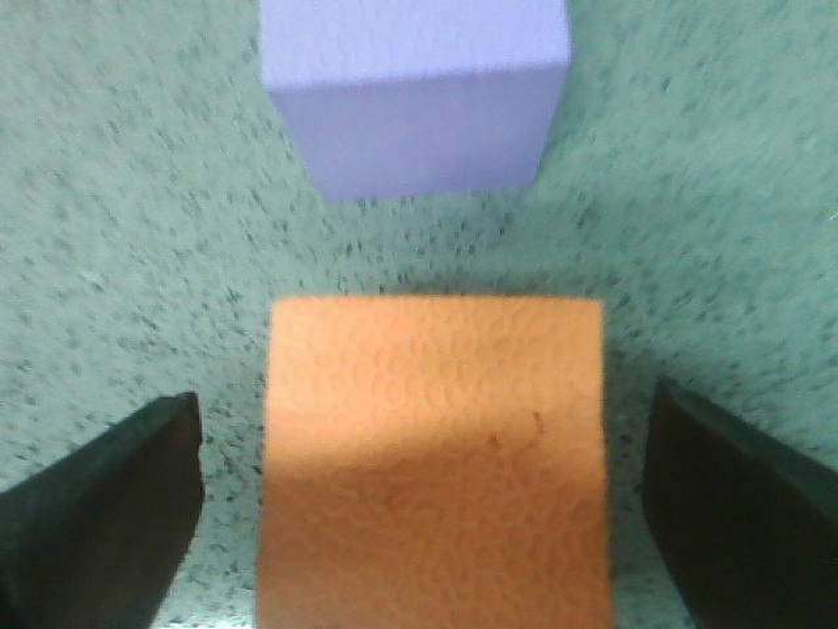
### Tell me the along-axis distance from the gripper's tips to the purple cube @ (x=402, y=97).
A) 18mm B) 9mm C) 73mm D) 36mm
D

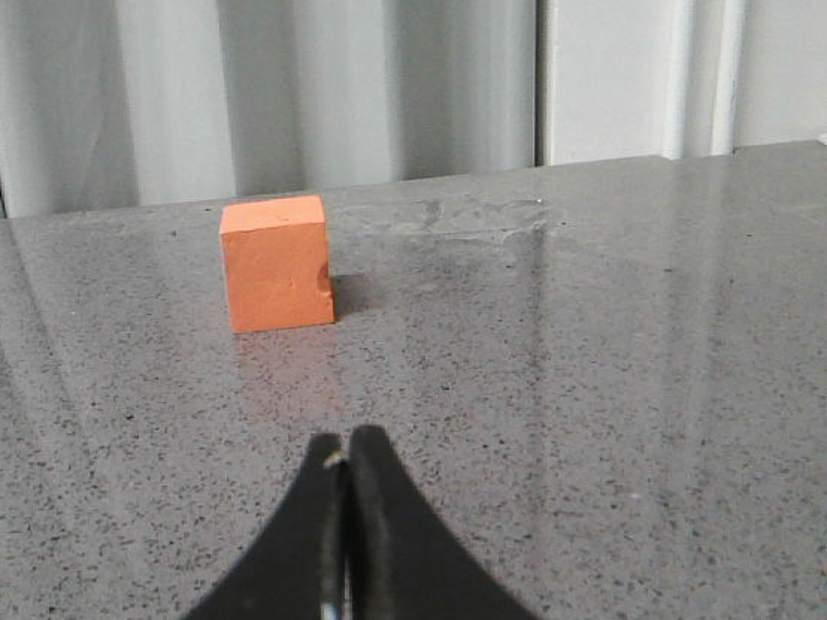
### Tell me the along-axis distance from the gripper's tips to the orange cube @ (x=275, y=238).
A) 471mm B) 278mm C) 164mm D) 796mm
B

